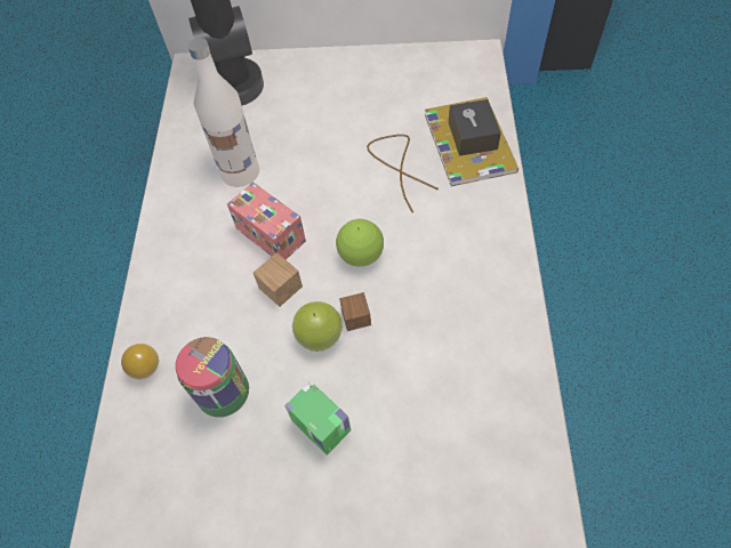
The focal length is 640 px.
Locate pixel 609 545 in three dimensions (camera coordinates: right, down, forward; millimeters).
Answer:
(551, 613, 1451)

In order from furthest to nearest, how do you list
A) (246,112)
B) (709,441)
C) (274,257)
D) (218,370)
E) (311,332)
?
(709,441), (246,112), (274,257), (311,332), (218,370)

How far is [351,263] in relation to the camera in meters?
1.080

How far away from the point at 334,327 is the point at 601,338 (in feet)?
3.244

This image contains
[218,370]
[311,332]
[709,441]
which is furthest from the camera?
[709,441]

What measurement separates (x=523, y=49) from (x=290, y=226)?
1.347 meters

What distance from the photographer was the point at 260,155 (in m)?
1.257

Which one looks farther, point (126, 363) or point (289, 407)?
point (126, 363)

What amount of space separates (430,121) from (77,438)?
1185 millimetres

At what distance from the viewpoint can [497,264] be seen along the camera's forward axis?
1.105 m

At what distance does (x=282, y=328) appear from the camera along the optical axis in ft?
3.486

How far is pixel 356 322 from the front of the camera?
1035 millimetres

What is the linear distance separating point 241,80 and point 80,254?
0.931 metres

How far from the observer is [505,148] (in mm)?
1217

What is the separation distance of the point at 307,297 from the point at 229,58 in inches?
20.11

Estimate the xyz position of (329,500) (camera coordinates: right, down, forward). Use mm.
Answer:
(-52, 325, 919)

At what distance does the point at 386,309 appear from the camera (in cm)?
107.1

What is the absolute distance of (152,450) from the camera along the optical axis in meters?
0.968

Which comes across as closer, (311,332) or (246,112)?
(311,332)

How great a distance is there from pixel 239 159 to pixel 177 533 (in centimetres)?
62.8

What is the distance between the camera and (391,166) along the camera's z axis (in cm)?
122.2

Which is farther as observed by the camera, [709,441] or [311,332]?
[709,441]

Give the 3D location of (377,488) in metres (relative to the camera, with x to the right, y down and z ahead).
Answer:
(0.017, 0.309, 0.924)
